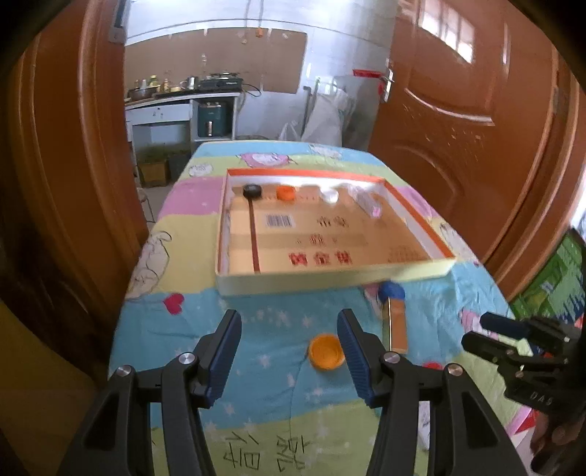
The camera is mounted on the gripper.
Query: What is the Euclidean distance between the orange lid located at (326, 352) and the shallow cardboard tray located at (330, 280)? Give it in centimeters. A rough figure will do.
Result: Straight line: 7 centimeters.
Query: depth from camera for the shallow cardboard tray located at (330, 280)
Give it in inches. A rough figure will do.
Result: The depth is 8 inches.
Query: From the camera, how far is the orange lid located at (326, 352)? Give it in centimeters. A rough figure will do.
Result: Roughly 17 centimeters from the viewpoint.
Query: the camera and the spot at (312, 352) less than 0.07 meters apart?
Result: No.
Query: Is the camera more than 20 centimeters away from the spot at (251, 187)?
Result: Yes.
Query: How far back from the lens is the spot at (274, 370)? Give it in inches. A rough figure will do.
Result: Depth: 6 inches.
